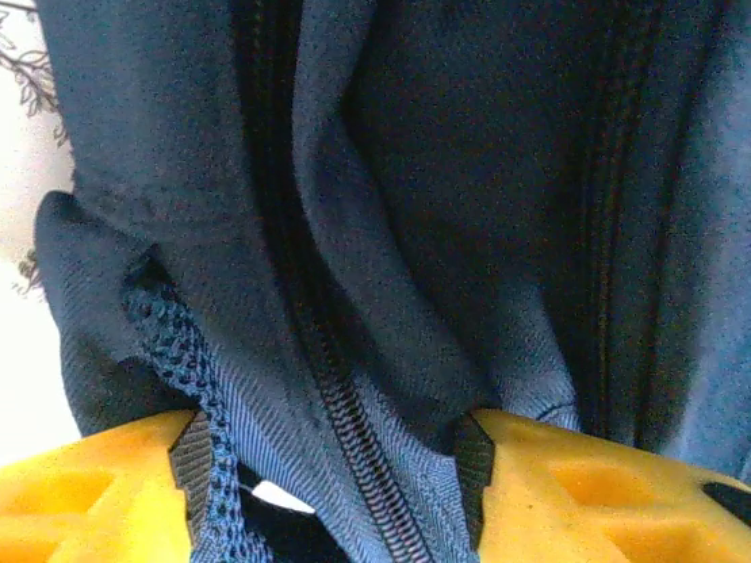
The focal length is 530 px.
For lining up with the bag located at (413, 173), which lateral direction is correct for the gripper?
right

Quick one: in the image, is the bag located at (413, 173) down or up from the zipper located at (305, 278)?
up

